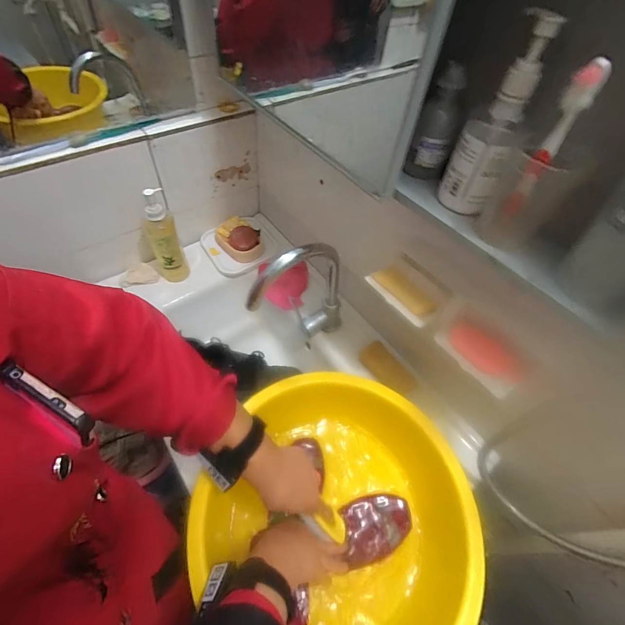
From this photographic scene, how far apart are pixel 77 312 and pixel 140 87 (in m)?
1.20

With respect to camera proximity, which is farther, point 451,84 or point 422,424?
point 422,424

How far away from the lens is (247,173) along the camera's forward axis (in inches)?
33.04

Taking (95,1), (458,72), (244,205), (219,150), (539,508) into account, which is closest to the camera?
(458,72)

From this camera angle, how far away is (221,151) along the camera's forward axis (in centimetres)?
74.6

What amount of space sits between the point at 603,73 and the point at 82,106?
1391 mm

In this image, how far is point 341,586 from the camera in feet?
1.69

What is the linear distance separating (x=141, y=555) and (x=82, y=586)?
0.10 m

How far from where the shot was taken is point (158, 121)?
637mm

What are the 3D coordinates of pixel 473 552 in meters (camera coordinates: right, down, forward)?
(0.208, 0.308, 0.467)

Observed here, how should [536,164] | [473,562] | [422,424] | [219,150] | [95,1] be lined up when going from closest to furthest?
[536,164] < [473,562] < [422,424] < [219,150] < [95,1]

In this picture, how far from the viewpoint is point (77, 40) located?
130.0cm

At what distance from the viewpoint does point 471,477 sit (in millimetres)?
640

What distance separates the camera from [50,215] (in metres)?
0.59

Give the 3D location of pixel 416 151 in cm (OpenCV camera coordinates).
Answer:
(12.5, -19.5, 39.6)

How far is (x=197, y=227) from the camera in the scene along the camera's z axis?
90.3 cm

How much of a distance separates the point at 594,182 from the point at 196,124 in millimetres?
664

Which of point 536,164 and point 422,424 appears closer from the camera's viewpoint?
point 536,164

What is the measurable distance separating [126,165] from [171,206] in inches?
8.72

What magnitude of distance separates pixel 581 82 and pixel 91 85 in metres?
1.42

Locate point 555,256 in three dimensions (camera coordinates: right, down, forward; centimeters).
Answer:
(24.6, -5.9, 34.5)

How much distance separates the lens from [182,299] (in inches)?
32.07

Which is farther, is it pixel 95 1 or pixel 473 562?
pixel 95 1
